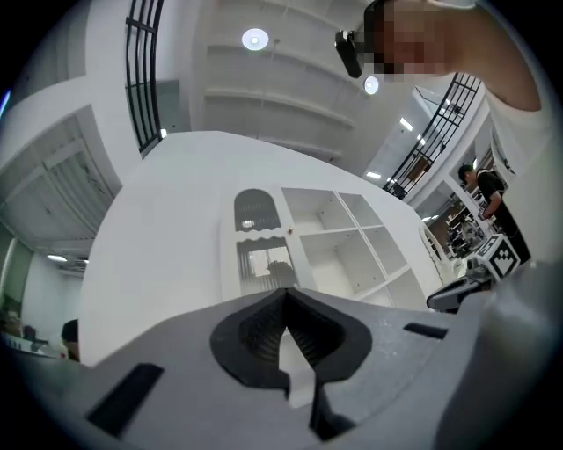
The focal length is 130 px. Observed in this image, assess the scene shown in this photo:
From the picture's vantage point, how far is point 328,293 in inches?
26.10

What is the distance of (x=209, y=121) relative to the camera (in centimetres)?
330.4

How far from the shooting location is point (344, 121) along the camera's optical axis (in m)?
4.140

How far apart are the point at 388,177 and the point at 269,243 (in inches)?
301.38

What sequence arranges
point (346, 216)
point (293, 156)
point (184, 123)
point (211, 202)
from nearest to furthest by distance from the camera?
point (346, 216), point (211, 202), point (293, 156), point (184, 123)

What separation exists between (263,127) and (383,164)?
5310 mm

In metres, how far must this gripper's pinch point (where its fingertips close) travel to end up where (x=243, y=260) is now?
0.351

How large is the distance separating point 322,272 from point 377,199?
148.2cm

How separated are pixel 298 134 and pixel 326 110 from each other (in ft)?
4.486

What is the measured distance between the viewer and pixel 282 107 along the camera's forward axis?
3.532 m

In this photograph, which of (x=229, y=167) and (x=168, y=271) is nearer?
(x=168, y=271)

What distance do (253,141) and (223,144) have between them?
1.518 ft

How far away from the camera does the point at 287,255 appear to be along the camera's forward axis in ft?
1.549

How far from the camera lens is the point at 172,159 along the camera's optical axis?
3.538ft

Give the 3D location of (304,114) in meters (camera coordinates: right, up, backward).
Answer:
(0.776, 3.826, -3.833)

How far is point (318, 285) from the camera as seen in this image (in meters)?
0.681

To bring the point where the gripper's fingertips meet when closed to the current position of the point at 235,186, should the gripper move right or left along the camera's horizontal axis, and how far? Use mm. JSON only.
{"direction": "left", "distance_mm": 244}

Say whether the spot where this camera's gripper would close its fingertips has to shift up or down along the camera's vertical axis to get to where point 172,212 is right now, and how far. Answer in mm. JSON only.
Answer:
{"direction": "up", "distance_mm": 131}

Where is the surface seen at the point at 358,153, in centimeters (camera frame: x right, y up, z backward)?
(318.3, 297.5, -474.9)

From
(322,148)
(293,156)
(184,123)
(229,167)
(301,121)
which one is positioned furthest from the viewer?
(322,148)

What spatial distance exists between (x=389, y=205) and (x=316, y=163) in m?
1.190

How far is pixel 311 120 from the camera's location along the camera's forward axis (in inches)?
159.35

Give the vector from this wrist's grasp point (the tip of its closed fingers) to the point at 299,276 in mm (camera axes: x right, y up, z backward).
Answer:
(50, -125, -320)

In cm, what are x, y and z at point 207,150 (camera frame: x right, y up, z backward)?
(-86.7, 84.6, -129.6)

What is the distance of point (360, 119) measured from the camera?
12.576 ft

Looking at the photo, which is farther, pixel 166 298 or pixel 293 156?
pixel 293 156

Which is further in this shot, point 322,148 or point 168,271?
point 322,148
